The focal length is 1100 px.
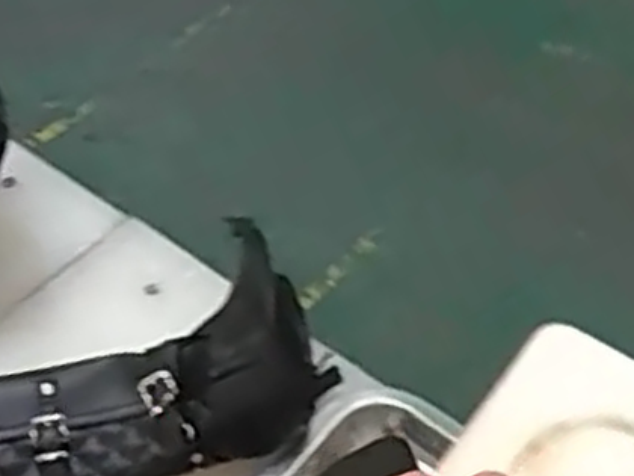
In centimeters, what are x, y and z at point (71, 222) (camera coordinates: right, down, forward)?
(-17.1, -1.1, 76.4)

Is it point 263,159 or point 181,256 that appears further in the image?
point 263,159

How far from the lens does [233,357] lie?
0.602m

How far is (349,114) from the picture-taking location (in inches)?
37.12

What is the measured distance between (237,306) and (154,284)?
106 mm

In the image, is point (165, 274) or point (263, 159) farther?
point (263, 159)

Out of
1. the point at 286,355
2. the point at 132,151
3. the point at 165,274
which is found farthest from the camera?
the point at 132,151

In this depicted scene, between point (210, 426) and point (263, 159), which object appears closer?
point (210, 426)

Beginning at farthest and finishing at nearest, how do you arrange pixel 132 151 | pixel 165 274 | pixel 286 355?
pixel 132 151
pixel 165 274
pixel 286 355

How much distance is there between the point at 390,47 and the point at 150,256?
0.327 metres

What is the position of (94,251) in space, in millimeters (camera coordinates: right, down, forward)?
(-151, 9, 745)

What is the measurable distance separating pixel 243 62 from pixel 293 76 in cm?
4.5

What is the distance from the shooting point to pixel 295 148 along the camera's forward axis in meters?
0.932

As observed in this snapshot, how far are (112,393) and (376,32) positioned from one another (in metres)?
0.452

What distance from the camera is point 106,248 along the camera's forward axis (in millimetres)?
744

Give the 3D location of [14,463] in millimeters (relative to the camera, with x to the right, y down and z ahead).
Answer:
(-166, 123, 601)

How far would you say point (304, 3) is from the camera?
37.85 inches

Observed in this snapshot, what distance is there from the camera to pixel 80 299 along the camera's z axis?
71.3 centimetres

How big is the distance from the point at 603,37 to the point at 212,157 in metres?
0.347

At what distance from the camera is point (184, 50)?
3.057ft

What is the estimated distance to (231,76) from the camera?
0.930 meters

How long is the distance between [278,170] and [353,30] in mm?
140

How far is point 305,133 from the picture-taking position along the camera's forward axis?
0.933 meters
